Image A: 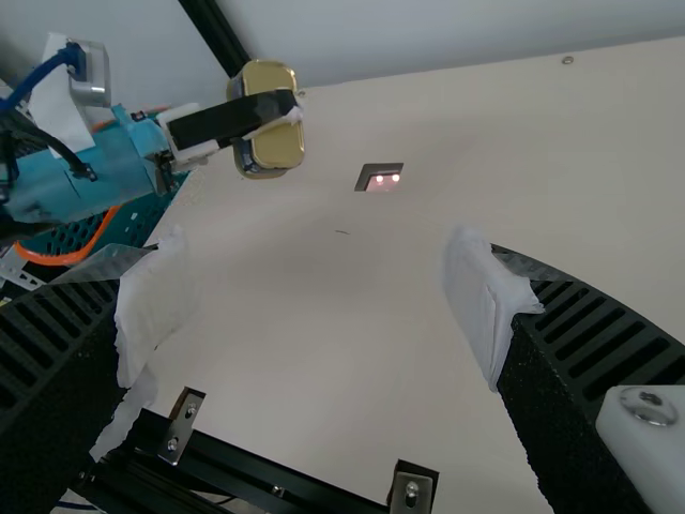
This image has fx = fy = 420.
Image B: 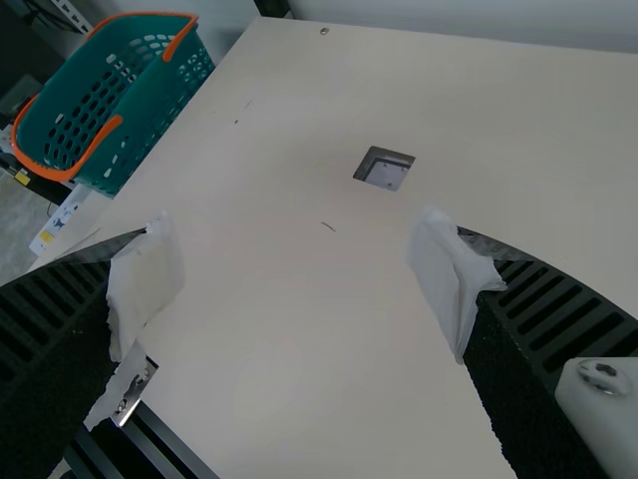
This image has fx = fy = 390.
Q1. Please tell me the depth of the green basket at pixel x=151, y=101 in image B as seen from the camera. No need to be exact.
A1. The camera is 650 mm from the green basket at pixel x=151, y=101 in image B.

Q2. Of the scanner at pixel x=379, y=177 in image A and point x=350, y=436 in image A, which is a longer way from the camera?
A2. It's the scanner at pixel x=379, y=177 in image A.

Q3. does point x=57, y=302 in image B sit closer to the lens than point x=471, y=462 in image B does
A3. yes

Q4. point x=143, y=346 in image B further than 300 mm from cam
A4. yes

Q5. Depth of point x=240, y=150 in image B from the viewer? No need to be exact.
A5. Point x=240, y=150 in image B sits about 565 mm away.

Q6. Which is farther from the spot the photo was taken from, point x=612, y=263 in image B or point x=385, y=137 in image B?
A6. Probably point x=385, y=137 in image B.

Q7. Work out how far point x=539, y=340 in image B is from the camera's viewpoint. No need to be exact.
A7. It's about 72 mm away.

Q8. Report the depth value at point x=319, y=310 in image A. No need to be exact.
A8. I'd estimate 498 mm.

